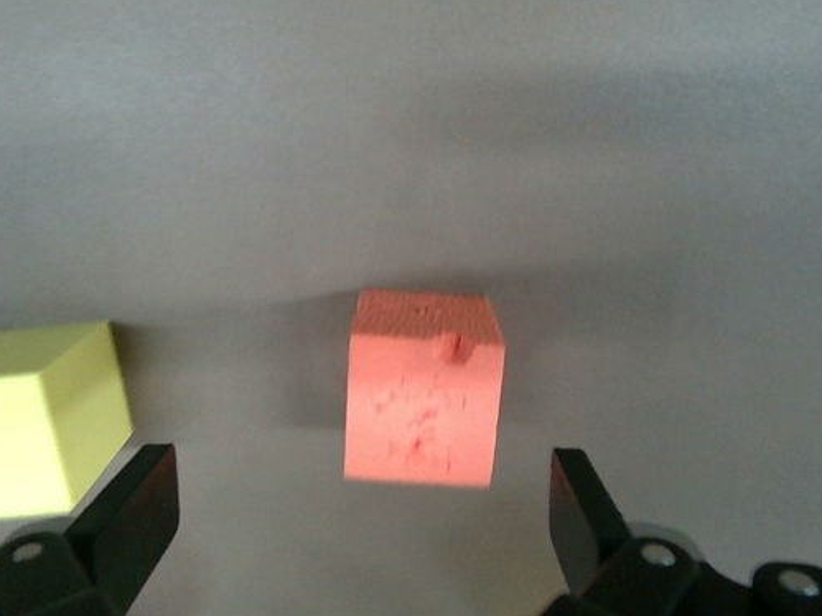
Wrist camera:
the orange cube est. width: 6.0 cm
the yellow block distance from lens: 24.9 cm
